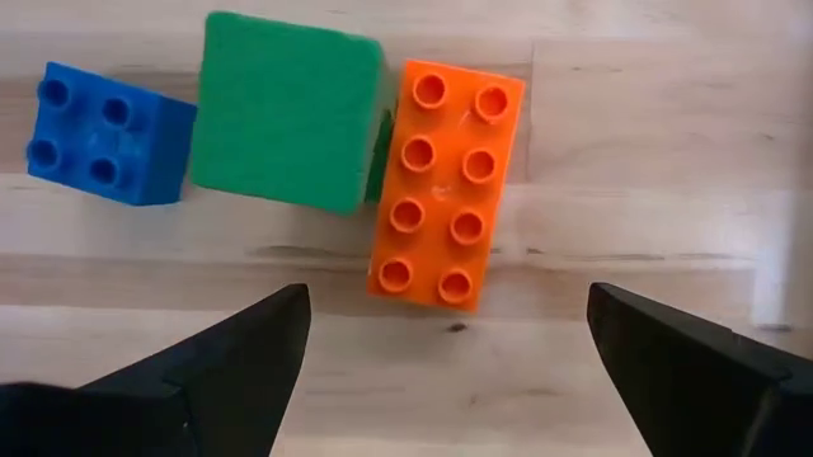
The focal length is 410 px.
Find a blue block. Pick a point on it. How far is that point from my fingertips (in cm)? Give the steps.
Where the fingertips would meet: pixel (454, 299), depth: about 10.9 cm
Blue block: pixel (108, 146), depth: about 11.0 cm
Forward = object depth - fingertip depth = 11.0 - 10.9 = 0.1 cm
Right of the fingertips: about -9.3 cm
Down from the fingertips: about -4.1 cm
Straight-line distance = sqrt(forward^2 + right^2 + down^2) = sqrt(0.1^2 + (-9.3)^2 + (-4.1)^2) = 10.2 cm
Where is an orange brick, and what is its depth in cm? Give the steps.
Pixel: (459, 102)
Edges: (423, 302), (465, 70)
Apparent span = sqrt((465 - 423)^2 + (302 - 70)^2) = 236 px
Actual span: about 6.1 cm
Depth = focal length * actual span / apparent span = 410 * 6.1 / 236 = 10.6 cm
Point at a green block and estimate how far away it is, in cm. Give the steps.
Pixel: (297, 97)
Edges: (277, 200), (307, 26)
Apparent span = sqrt((307 - 277)^2 + (200 - 26)^2) = 177 px
Actual span: about 3.0 cm
Depth = focal length * actual span / apparent span = 410 * 3.0 / 177 = 6.9 cm
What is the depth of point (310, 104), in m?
0.071
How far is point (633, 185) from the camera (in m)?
0.130
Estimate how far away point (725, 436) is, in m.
0.066
